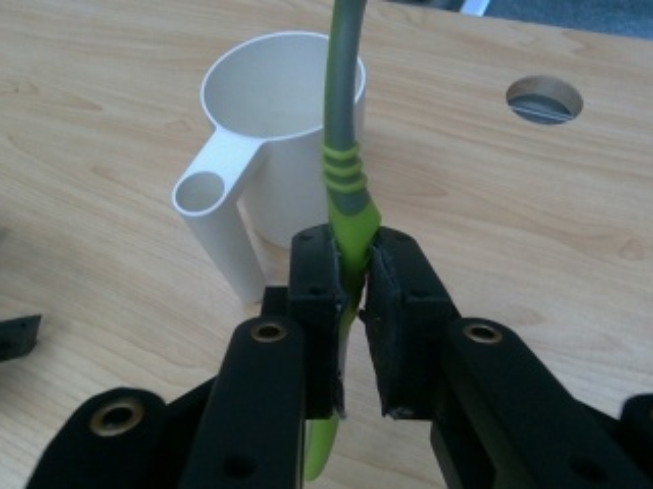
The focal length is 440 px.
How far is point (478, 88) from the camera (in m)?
0.32
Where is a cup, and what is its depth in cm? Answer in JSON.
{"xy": [256, 164], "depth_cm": 18.3}
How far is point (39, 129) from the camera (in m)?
0.35
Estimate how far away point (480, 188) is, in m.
0.28
